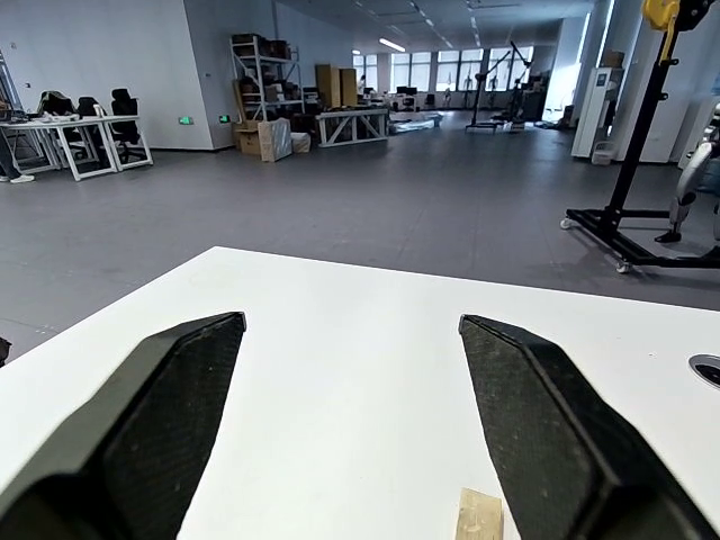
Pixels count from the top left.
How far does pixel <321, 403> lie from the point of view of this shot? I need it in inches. 11.9 inches
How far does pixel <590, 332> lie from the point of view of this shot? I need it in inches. 14.9 inches
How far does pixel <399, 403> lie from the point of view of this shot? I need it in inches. 11.8 inches
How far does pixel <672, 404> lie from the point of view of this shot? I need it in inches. 11.5 inches
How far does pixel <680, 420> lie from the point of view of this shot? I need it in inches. 10.9 inches
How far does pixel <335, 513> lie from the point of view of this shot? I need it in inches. 8.7 inches
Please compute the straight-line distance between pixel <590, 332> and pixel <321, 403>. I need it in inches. 12.0 inches
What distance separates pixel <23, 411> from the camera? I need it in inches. 11.4 inches
